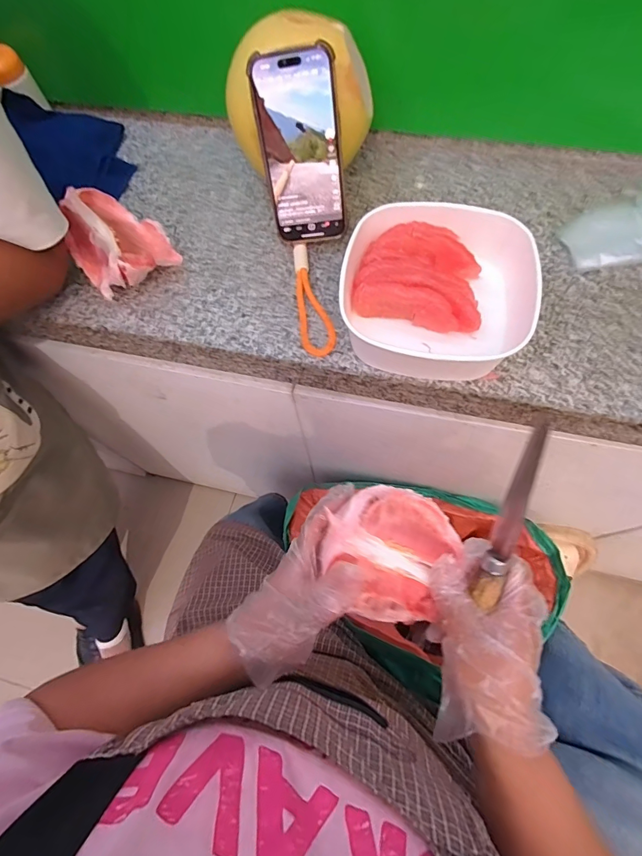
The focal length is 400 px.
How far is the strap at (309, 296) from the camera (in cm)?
39.9
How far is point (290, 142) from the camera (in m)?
0.369
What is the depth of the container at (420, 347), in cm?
36.7
